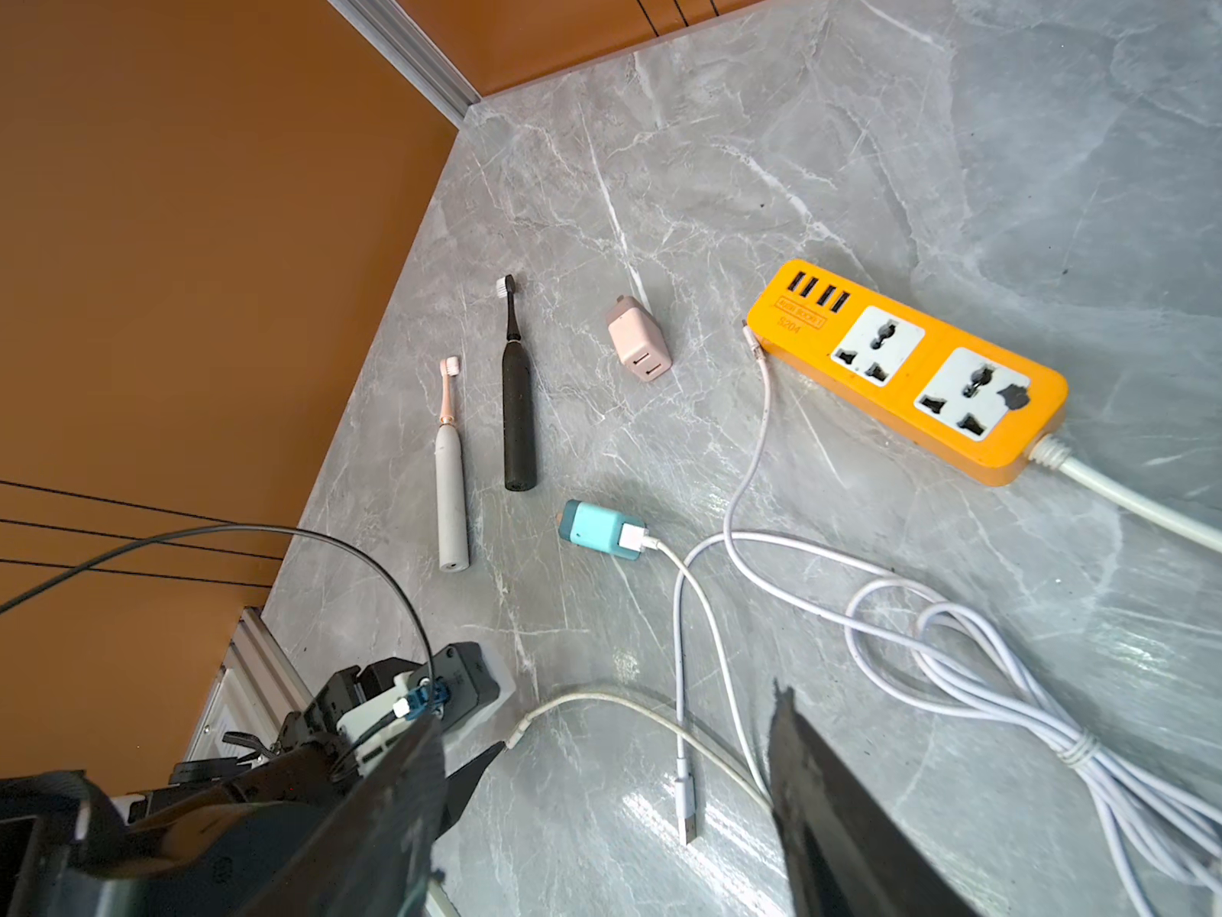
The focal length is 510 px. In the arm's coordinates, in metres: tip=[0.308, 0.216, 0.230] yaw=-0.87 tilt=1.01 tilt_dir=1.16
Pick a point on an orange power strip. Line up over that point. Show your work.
Orange power strip: pixel (916, 373)
Going straight down, the gripper lands at: (859, 703)
Offset right in the image ≈ 0.057 m
Offset up in the image ≈ 0.143 m
Image right, in the arm's axes = (cos(yaw), sin(yaw)) = (cos(-0.87), sin(-0.87)) = (0.645, -0.764)
Image up, in the arm's axes = (-sin(yaw), cos(yaw)) = (0.764, 0.645)
Move = offset right · image right + offset up · image up = 0.057 · (0.645, -0.764) + 0.143 · (0.764, 0.645) = (0.146, 0.049) m
Goal = tip + move = (0.308, 0.216) + (0.146, 0.049) = (0.454, 0.265) m
Length of the move = √(0.146² + 0.049²) = 0.154 m
Already lined up (within 0.02 m)? 0.154 ≥ 0.02, so no
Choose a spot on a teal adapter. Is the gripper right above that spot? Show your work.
Teal adapter: pixel (599, 528)
Going straight down, the gripper lands at: (859, 703)
Offset right in the image ≈ -0.141 m
Offset up in the image ≈ 0.097 m
Image right, in the arm's axes = (cos(yaw), sin(yaw)) = (cos(-0.87), sin(-0.87)) = (0.645, -0.764)
Image up, in the arm's axes = (-sin(yaw), cos(yaw)) = (0.764, 0.645)
Move = offset right · image right + offset up · image up = -0.141 · (0.645, -0.764) + 0.097 · (0.764, 0.645) = (-0.017, 0.170) m
Goal = tip + move = (0.308, 0.216) + (-0.017, 0.170) = (0.291, 0.386) m
Length of the move = √((-0.017)² + 0.170²) = 0.171 m
Lined up (within 0.02 m)? 0.171 ≥ 0.02, so no
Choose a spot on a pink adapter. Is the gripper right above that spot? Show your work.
Pink adapter: pixel (637, 341)
Going straight down, the gripper lands at: (859, 703)
Offset right in the image ≈ -0.101 m
Offset up in the image ≈ 0.214 m
Image right, in the arm's axes = (cos(yaw), sin(yaw)) = (cos(-0.87), sin(-0.87)) = (0.645, -0.764)
Image up, in the arm's axes = (-sin(yaw), cos(yaw)) = (0.764, 0.645)
Move = offset right · image right + offset up · image up = -0.101 · (0.645, -0.764) + 0.214 · (0.764, 0.645) = (0.098, 0.215) m
Goal = tip + move = (0.308, 0.216) + (0.098, 0.215) = (0.406, 0.431) m
Length of the move = √(0.098² + 0.215²) = 0.236 m
Lined up (within 0.02 m)? 0.236 ≥ 0.02, so no
